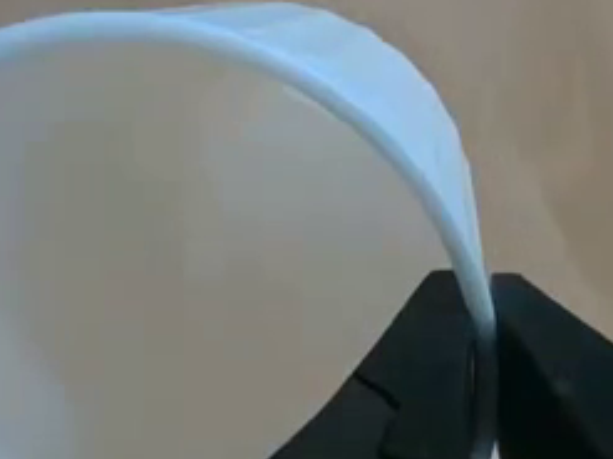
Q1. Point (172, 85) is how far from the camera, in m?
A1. Depth: 0.126 m.

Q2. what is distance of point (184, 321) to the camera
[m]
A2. 0.143 m or so.

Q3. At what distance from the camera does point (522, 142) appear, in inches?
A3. It's 8.1 in away.

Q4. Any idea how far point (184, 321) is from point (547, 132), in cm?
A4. Close to 11.0 cm.

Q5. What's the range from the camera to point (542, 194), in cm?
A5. Around 20.4 cm.

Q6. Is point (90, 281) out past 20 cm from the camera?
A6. No.

